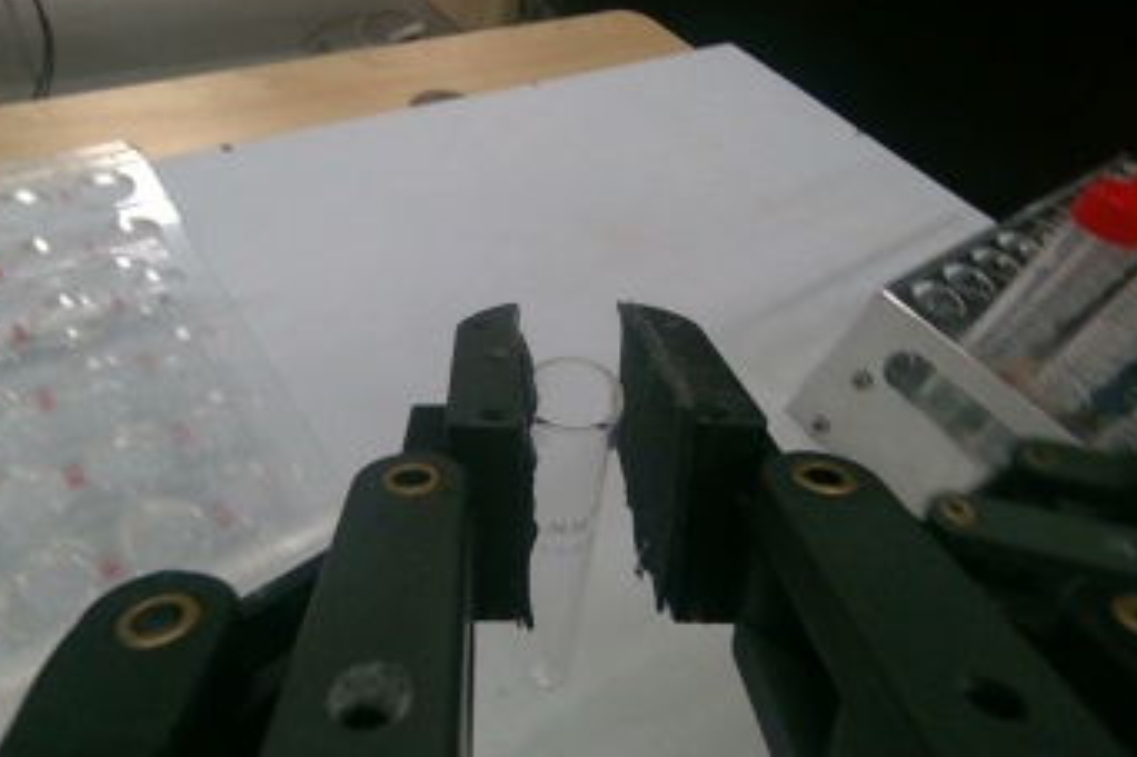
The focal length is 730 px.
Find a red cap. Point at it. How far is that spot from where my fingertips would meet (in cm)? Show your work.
Where the fingertips would meet: at (560, 369), depth ≈ 11.2 cm
Red cap: at (1121, 215), depth ≈ 20.8 cm
Forward = object depth - fingertip depth = 20.8 - 11.2 = 9.6 cm
Right of the fingertips ≈ 17.1 cm
Down from the fingertips ≈ -4.3 cm
Straight-line distance = √(forward² + right² + down²) = √(9.6² + 17.1² + (-4.3)²) = 20.1 cm
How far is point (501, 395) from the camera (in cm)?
8.6
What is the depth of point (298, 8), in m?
1.906
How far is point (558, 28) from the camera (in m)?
0.571
